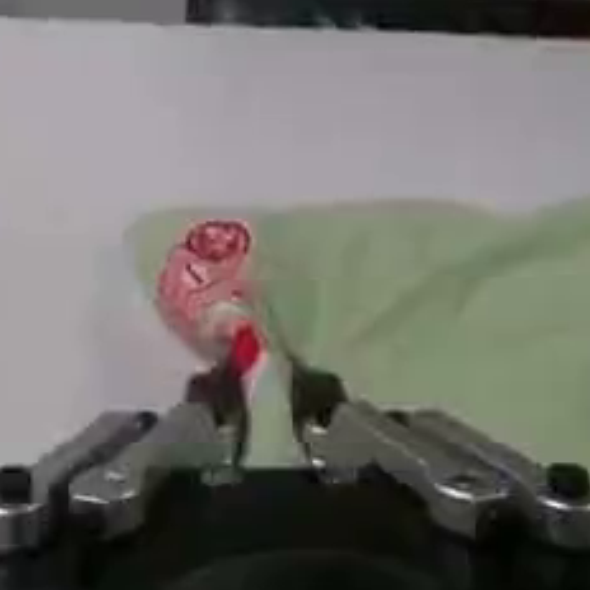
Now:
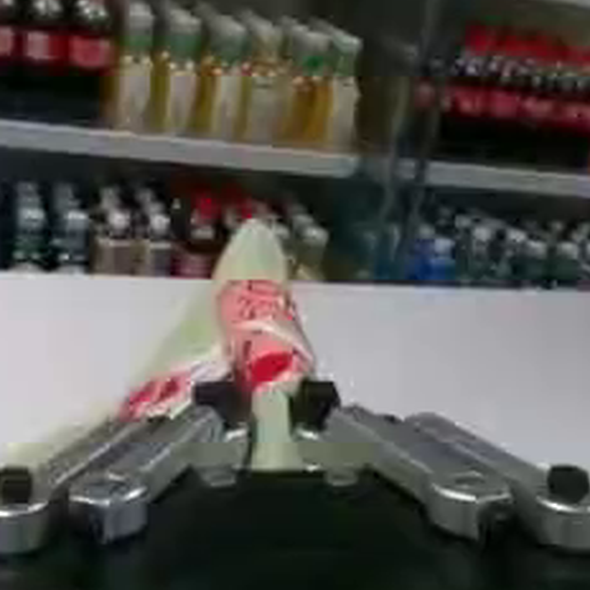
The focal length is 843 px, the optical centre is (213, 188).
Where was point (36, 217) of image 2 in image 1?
hidden
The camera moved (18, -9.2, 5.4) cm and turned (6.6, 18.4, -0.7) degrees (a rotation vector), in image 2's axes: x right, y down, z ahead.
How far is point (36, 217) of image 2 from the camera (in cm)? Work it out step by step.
Same point in image 1: hidden, so can't triangulate
Estimated depth ~ 135.6 cm
